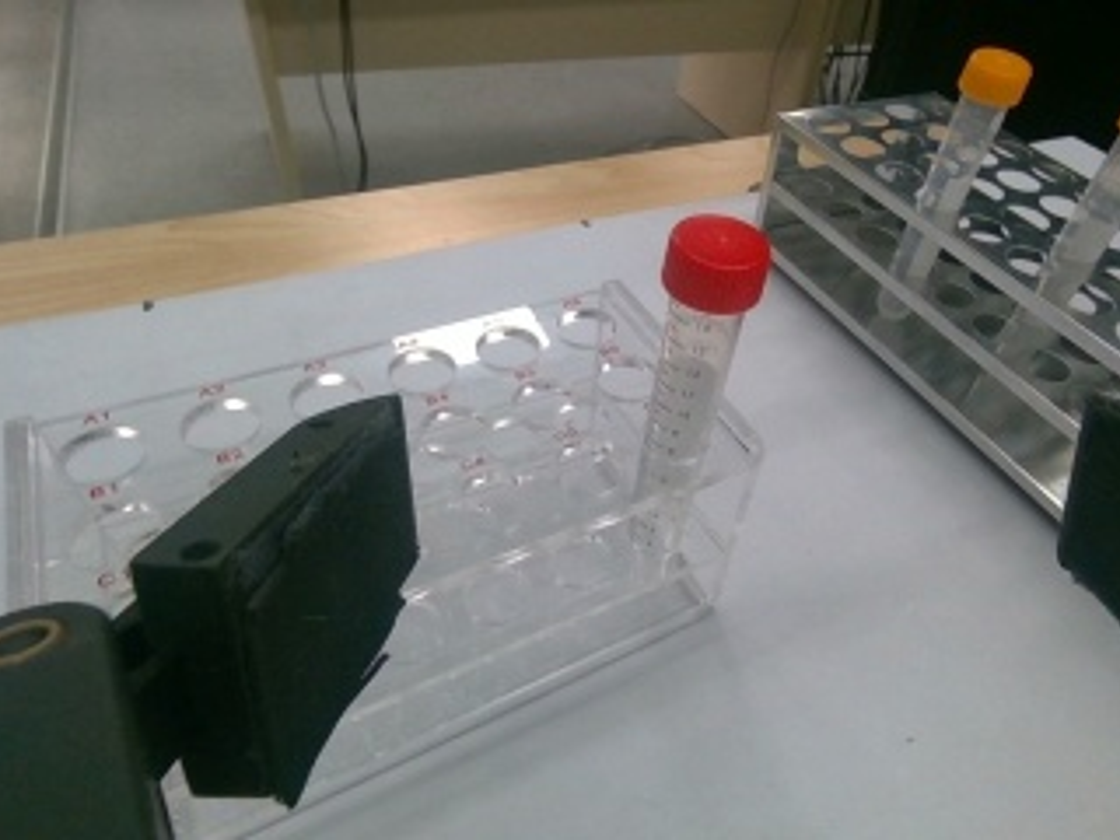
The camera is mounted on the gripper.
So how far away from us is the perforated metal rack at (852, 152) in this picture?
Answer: roughly 320 mm
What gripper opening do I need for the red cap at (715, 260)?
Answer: roughly 20 mm
